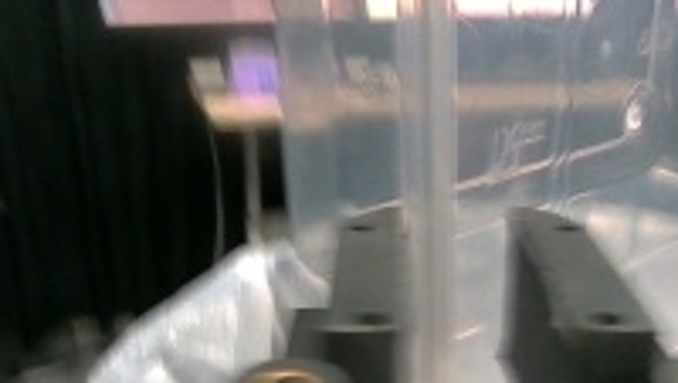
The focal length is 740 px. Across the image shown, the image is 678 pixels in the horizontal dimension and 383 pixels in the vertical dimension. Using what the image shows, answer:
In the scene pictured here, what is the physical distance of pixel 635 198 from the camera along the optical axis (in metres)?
0.21

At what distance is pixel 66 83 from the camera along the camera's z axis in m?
1.90

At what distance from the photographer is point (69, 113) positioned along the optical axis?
1.92 m

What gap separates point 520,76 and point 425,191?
105 mm

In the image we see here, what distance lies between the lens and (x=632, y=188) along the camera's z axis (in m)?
0.21

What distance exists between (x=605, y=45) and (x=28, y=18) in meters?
1.87

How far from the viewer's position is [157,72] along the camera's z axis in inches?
77.01

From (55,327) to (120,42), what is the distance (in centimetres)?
78.6

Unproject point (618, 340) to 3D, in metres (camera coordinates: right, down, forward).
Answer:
(0.028, 0.015, 0.071)

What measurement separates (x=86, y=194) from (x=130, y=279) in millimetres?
267

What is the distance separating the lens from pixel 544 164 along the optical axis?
0.635ft

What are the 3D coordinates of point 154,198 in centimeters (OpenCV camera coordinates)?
(-49.8, 2.1, 203.5)

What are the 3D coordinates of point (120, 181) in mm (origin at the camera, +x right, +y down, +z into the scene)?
(-577, -24, 1997)

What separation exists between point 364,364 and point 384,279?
0.48 inches

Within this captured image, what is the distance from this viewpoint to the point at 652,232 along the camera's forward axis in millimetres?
199

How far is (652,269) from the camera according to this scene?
0.19 metres

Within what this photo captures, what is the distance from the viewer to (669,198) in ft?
0.68
